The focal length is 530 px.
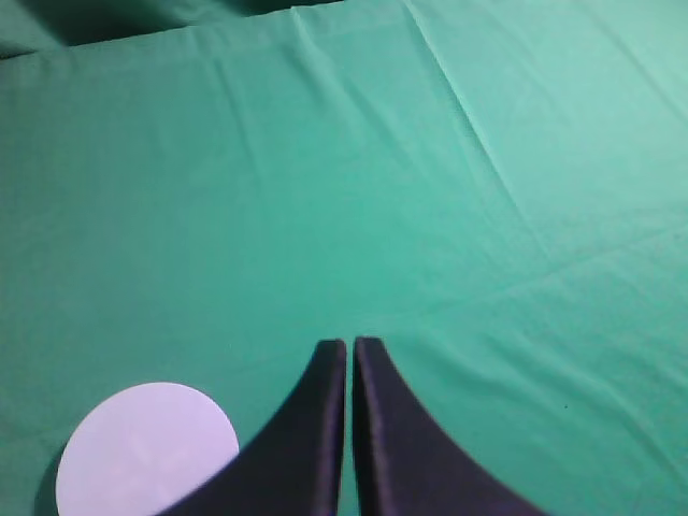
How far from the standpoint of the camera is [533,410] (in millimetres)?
415

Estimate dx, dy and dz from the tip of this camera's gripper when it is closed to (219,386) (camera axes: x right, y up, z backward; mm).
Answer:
(-96, -79, -282)

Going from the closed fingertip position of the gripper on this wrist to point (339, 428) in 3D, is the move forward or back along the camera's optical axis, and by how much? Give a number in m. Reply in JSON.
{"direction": "back", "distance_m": 0.038}

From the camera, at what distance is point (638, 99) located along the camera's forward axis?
0.569 meters

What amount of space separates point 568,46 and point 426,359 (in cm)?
39.9

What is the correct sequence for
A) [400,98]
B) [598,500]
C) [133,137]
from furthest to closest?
[400,98] > [133,137] > [598,500]

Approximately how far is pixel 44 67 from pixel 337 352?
535 mm

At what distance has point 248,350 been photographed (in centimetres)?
41.6

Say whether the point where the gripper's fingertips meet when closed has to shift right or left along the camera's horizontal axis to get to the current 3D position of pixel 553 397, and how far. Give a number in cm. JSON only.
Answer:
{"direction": "right", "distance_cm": 16.3}

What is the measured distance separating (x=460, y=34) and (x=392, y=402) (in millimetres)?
573

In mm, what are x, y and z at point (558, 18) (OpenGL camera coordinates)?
(246, 254, -612)

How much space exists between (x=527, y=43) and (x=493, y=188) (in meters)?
0.200

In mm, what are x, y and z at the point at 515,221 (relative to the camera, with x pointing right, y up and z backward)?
(158, 17, -489)

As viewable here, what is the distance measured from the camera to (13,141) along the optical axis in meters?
0.478

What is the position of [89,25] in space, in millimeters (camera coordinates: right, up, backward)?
(-256, 217, -538)

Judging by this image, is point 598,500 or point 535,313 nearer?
point 598,500

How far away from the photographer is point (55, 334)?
407 millimetres

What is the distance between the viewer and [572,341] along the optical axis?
443 millimetres

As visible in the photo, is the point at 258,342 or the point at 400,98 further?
the point at 400,98

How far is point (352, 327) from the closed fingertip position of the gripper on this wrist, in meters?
0.313

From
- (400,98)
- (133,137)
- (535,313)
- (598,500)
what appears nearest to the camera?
(598,500)

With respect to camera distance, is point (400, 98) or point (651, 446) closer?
point (651, 446)

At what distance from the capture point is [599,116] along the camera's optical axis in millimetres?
554

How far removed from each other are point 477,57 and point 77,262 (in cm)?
44.4

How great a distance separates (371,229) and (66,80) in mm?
327

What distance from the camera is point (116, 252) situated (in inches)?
17.38

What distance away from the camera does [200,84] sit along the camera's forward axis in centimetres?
52.5
